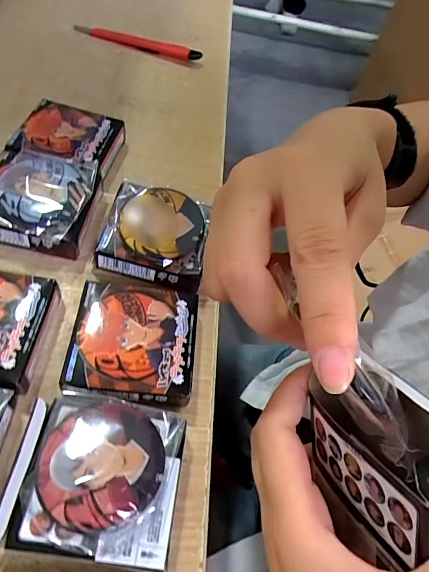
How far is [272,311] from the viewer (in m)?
0.141

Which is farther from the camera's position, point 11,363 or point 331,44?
point 331,44

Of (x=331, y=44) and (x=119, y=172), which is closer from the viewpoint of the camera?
(x=119, y=172)

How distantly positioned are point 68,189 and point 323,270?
0.202 meters

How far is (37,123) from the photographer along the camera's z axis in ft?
1.020

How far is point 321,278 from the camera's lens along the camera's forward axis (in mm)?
116

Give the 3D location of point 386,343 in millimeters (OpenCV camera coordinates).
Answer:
(128, 43, 293)

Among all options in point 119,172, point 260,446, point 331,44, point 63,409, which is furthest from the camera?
point 331,44

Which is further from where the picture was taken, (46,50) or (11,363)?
(46,50)

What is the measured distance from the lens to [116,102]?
0.381 meters

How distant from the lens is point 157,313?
0.236 m

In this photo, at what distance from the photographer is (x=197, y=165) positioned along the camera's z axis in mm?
352

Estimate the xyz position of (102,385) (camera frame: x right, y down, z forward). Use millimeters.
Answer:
(-60, 53, 210)

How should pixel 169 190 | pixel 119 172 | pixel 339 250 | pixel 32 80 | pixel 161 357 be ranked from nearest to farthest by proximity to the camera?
pixel 339 250, pixel 161 357, pixel 169 190, pixel 119 172, pixel 32 80

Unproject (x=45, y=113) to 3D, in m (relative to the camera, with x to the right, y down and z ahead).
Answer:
(-0.137, -0.140, 0.319)

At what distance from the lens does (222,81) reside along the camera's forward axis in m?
0.430

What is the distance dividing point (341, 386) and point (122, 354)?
14.1 cm

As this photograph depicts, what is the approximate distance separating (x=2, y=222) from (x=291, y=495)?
0.743ft

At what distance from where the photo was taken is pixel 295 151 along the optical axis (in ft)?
0.452

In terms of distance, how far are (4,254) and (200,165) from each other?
17.9 cm

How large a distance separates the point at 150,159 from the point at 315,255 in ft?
0.858

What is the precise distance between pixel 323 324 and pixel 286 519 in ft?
0.261

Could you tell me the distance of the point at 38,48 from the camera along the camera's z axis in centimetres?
40.3
